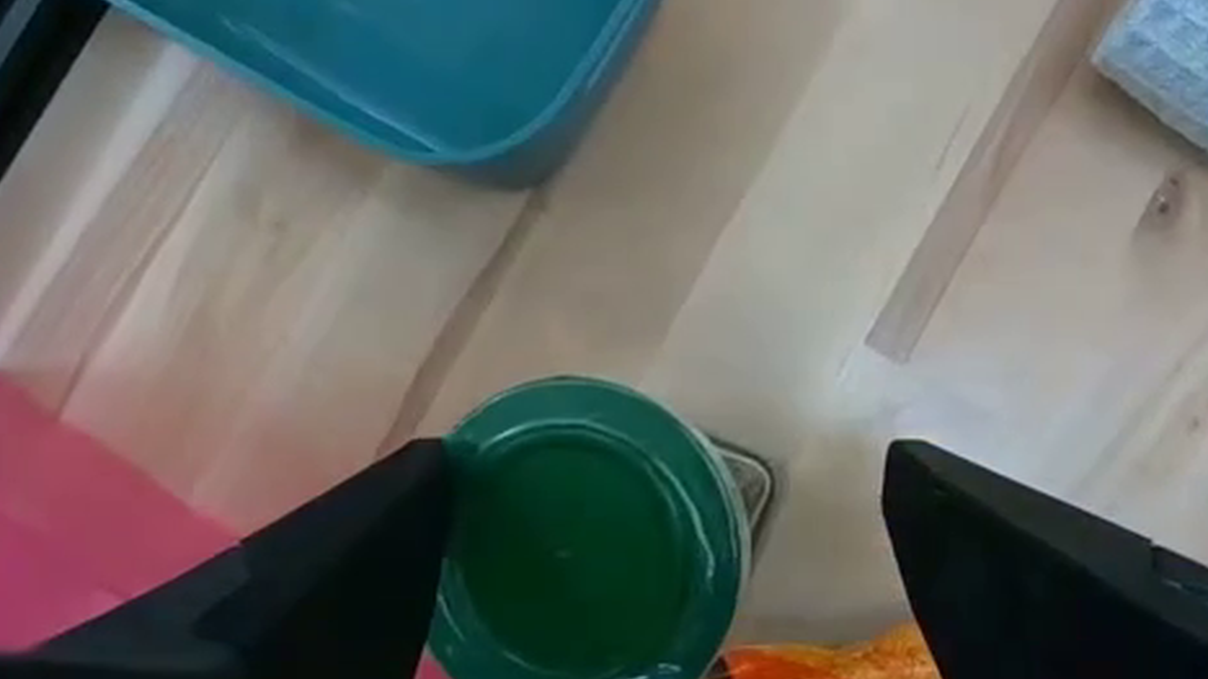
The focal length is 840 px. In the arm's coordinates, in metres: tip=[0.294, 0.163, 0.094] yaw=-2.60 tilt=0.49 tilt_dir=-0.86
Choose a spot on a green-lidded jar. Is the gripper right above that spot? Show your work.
Green-lidded jar: pixel (582, 538)
Going straight down, the gripper lands at: (670, 473)
Offset right in the picture ≈ -0.010 m
Offset up in the picture ≈ -0.008 m
Picture right, in the arm's axes = (cos(yaw), sin(yaw)) = (cos(-2.60), sin(-2.60)) = (-0.857, -0.516)
Picture up, in the arm's axes = (-sin(yaw), cos(yaw)) = (0.516, -0.857)
Move = offset right * picture right + offset up * picture up = -0.010 * (-0.857, -0.516) + (-0.008) * (0.516, -0.857) = (0.004, 0.012) m
New position = tip + move = (0.294, 0.163) + (0.004, 0.012) = (0.298, 0.175) m
Length of the move = sqrt(0.004^2 + 0.012^2) = 0.013 m
Lined up (within 0.02 m)? 0.013 < 0.02, so yes
